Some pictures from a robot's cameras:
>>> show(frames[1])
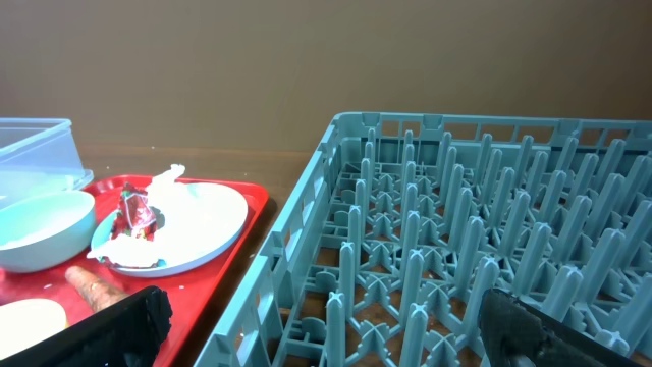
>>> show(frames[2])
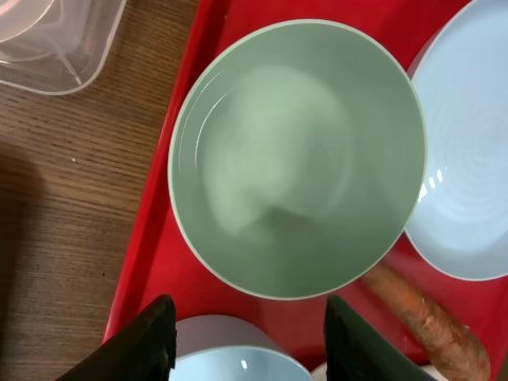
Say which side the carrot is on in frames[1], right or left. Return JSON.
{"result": "left"}
